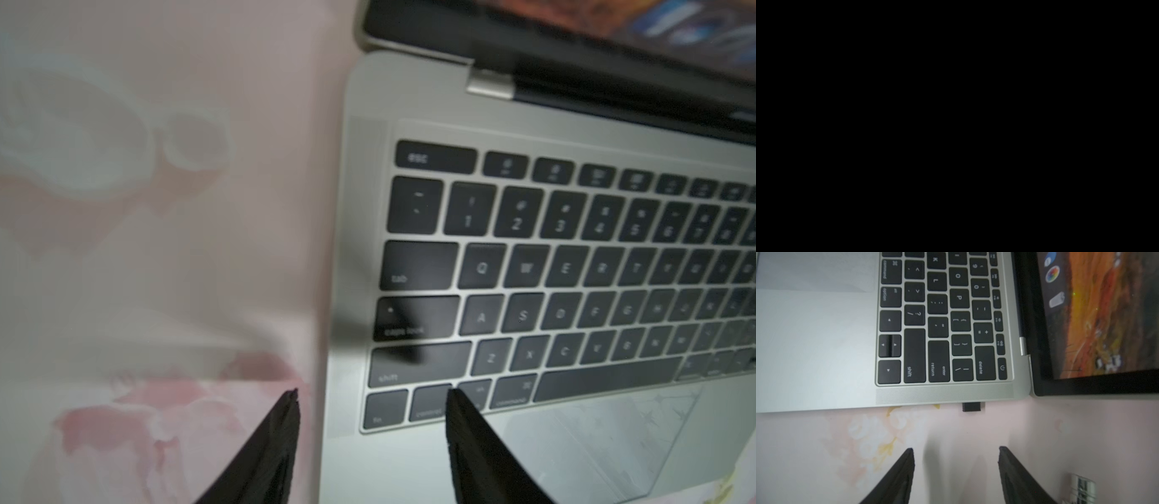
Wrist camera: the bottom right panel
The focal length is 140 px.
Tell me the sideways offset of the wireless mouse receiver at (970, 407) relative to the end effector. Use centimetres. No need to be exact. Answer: 1 centimetre to the right, approximately.
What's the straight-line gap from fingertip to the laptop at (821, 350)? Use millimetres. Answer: 122 millimetres.
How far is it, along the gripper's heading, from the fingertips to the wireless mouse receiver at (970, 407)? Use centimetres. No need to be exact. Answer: It's 3 centimetres.
